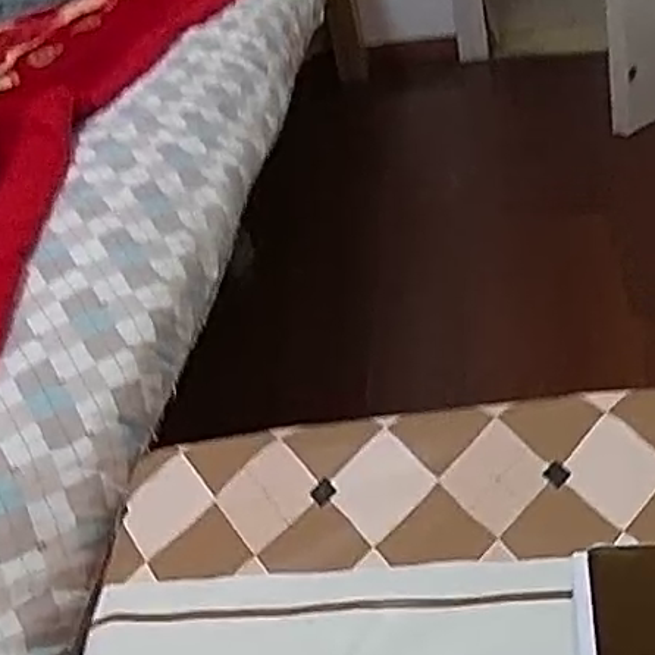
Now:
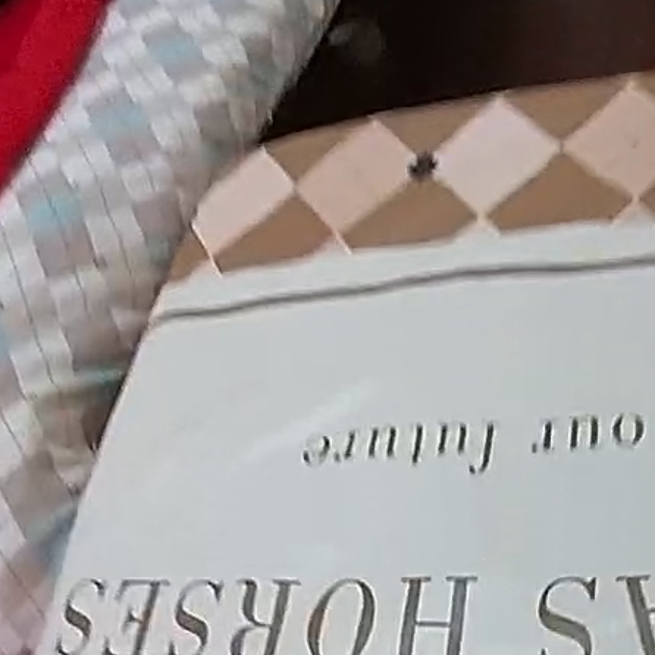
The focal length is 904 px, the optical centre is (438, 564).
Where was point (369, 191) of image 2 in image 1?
[278, 513]
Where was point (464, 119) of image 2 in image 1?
[356, 446]
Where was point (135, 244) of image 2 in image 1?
[69, 528]
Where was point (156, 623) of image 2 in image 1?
out of view
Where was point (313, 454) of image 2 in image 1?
out of view
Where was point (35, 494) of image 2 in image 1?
out of view
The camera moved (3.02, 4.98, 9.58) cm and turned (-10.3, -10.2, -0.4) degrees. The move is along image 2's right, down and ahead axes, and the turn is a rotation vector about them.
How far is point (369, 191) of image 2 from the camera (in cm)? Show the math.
Match in image 1: (278, 513)
Lens distortion: too large to triangulate
Depth by eye ~ 36.6 cm
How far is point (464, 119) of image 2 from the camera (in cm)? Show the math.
Match in image 1: (356, 446)
Lens distortion: too large to triangulate
Depth by eye ~ 37.6 cm
